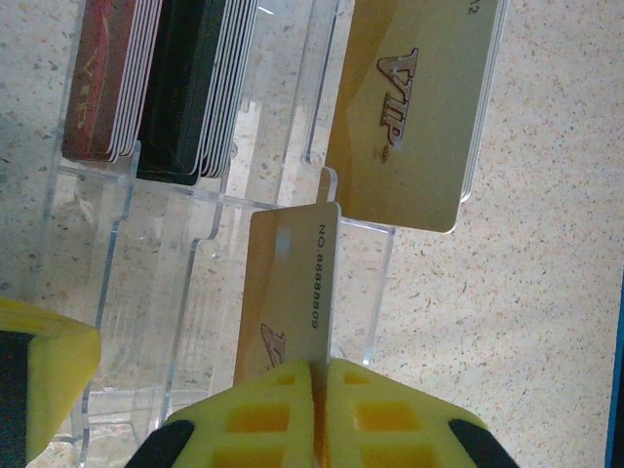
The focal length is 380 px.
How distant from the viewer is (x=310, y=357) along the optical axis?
0.293 ft

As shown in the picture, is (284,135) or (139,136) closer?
(139,136)

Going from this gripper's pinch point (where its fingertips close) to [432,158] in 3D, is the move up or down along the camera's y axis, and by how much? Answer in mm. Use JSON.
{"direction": "up", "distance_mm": 55}

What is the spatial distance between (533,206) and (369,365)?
175 millimetres

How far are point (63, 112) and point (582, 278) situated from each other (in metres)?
0.385

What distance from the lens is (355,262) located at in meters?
0.225

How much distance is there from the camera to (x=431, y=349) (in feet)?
0.847

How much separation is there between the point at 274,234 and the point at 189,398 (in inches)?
4.93

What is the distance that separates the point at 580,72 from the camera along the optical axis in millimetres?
294

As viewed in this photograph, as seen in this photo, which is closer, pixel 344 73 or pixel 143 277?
pixel 344 73

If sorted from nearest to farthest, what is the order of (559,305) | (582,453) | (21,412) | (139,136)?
1. (21,412)
2. (139,136)
3. (559,305)
4. (582,453)

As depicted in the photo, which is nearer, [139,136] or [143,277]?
[139,136]

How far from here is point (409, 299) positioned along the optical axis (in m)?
0.245

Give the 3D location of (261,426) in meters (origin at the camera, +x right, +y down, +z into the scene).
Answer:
(-0.010, 0.035, 0.071)

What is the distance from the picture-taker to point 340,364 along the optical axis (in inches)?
3.40

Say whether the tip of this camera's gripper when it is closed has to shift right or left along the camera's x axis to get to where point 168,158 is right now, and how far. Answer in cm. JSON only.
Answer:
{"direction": "left", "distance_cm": 4.5}

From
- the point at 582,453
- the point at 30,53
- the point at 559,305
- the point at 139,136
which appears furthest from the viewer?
the point at 582,453

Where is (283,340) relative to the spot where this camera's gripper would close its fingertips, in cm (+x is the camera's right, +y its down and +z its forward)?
(-0.9, -0.7, 0.8)

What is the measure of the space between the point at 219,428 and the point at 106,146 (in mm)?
91

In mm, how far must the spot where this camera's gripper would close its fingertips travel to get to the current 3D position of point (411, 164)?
60

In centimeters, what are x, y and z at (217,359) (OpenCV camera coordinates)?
(-4.9, 6.2, 19.5)

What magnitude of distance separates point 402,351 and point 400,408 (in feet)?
0.613

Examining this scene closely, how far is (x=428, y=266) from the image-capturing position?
24.9 cm

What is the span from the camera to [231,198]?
189 mm

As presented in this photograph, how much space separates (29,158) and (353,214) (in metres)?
0.134

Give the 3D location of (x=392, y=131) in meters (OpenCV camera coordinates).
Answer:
(0.022, -0.030, 0.108)

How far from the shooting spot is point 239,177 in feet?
0.623
